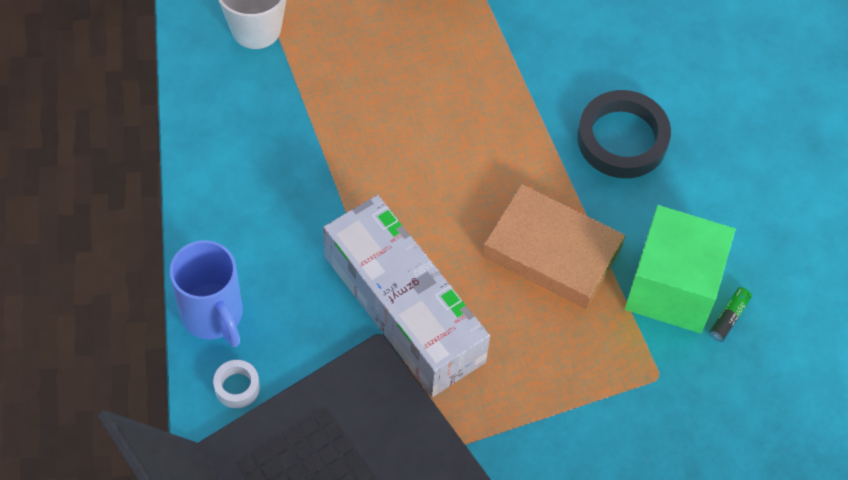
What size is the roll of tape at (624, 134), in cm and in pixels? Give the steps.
Real size ≈ 10.5 cm
Opposite edges: (579, 123), (668, 145)
Size in the image = √((668 - 579)² + (145 - 123)²) = 92 px
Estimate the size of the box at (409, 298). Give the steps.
Real size ≈ 21.5 cm
Opposite edges: (344, 214), (467, 374)
Size in the image = √((467 - 344)² + (374 - 214)²) = 202 px
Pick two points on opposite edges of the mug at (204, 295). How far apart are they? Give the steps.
Real size ≈ 6.6 cm
Opposite edges: (176, 300), (239, 290)
Size in the image = √((239 - 176)² + (300 - 290)²) = 64 px
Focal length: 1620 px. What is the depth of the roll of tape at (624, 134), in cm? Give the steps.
Distance from the camera = focal length × real size / size in the image = 1620 × 10.5 / 92 = 184.9 cm
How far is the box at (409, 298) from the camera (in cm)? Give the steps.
Distance from the camera = focal length × real size / size in the image = 1620 × 21.5 / 202 = 172.4 cm
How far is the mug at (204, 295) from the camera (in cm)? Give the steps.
Distance from the camera = focal length × real size / size in the image = 1620 × 6.6 / 64 = 167.1 cm
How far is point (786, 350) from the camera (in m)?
1.756
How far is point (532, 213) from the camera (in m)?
1.791
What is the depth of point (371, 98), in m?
1.892
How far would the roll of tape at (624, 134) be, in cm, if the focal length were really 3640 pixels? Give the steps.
Distance from the camera = focal length × real size / size in the image = 3640 × 10.5 / 92 = 415.4 cm
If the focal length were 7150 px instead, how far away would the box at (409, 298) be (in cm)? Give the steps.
Distance from the camera = focal length × real size / size in the image = 7150 × 21.5 / 202 = 761.0 cm
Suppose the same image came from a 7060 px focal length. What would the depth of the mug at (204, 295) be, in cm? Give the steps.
Distance from the camera = focal length × real size / size in the image = 7060 × 6.6 / 64 = 728.1 cm
